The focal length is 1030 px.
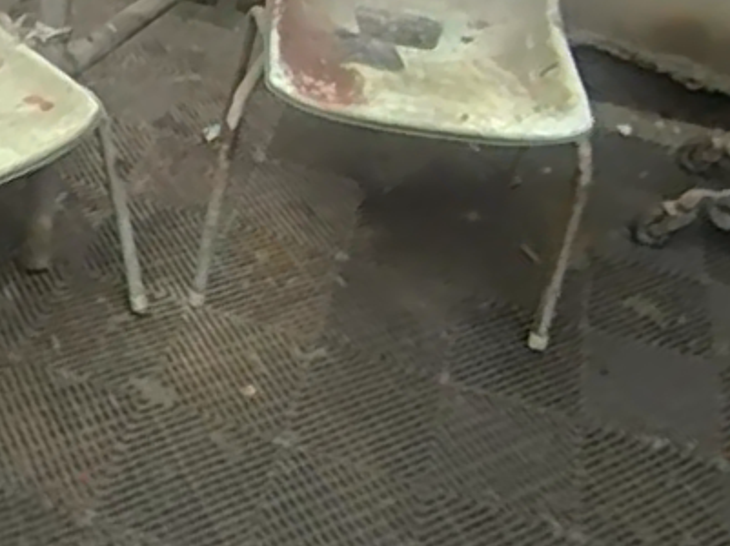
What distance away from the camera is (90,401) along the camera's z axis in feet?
4.734

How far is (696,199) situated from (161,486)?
39.43 inches

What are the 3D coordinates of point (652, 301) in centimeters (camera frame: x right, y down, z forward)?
(46.4, 4.0, 178.7)

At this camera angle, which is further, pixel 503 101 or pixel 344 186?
pixel 344 186

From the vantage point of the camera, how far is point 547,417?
157.8cm

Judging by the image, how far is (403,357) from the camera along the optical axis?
1.580 metres

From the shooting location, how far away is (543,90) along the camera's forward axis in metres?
1.504

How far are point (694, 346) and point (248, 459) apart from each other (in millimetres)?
752

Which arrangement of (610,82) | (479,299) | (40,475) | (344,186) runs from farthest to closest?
(610,82) > (344,186) > (479,299) > (40,475)

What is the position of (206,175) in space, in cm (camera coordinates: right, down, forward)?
(-28.0, -17.1, 180.0)

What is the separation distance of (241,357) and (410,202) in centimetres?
48.6

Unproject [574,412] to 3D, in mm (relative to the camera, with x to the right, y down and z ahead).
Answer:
(295, 195, 1582)

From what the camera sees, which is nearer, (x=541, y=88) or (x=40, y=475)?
(x=40, y=475)

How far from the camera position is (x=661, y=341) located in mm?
1754

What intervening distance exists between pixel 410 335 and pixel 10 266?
0.631 meters

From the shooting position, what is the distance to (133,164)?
5.943 feet

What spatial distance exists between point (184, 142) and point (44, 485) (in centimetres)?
73.4

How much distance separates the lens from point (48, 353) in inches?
58.40

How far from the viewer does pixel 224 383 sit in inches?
59.11

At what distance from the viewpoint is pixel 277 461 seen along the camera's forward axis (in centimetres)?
143.4

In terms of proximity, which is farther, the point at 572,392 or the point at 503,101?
the point at 572,392

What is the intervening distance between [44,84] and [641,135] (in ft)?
4.234

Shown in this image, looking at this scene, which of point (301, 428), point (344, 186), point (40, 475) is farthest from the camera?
point (344, 186)
